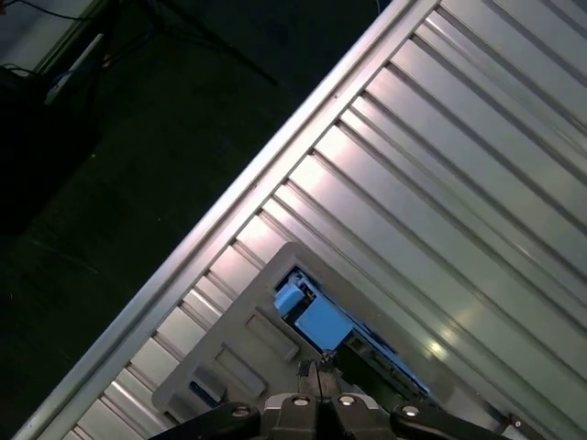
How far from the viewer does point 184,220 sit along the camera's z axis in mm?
1171

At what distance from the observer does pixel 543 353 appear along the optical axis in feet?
1.17

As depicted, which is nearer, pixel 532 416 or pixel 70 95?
pixel 532 416

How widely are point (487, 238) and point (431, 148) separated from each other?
107mm

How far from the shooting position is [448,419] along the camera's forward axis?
0.10 meters

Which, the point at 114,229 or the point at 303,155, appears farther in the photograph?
the point at 114,229

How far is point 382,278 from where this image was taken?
0.36 m

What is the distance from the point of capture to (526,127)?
36.4 cm

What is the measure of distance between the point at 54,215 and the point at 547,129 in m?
1.31

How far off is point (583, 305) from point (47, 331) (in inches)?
53.90

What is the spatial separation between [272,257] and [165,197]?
0.92 m

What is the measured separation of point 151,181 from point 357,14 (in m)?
0.90

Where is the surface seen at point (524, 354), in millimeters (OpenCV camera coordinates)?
(229, 130, 357)

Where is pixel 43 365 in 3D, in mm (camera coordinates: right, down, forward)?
(-802, 453, 1149)

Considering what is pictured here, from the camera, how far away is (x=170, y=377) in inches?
13.64

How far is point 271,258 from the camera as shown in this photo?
35.8 centimetres

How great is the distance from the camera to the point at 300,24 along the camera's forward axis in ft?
4.01

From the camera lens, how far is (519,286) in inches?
14.15

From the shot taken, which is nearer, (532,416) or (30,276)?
(532,416)

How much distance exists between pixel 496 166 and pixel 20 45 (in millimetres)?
1305

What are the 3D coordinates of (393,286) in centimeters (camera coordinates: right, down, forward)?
(9.8, 6.2, 35.9)
